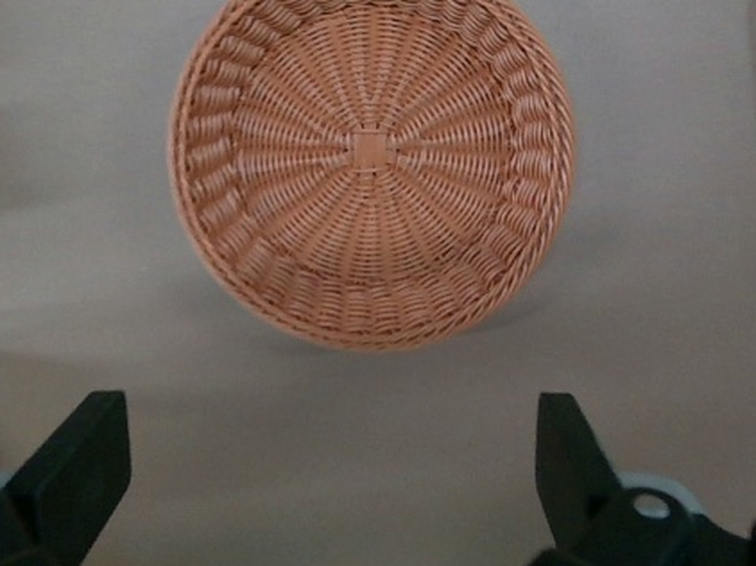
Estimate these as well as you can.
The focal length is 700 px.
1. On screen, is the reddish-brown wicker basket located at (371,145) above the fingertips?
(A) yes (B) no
(A)
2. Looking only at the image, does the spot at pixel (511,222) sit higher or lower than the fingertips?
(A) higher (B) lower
(A)
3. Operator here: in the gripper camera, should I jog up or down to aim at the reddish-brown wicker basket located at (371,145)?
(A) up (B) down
(A)
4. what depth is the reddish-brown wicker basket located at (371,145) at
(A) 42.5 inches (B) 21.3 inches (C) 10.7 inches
(B)
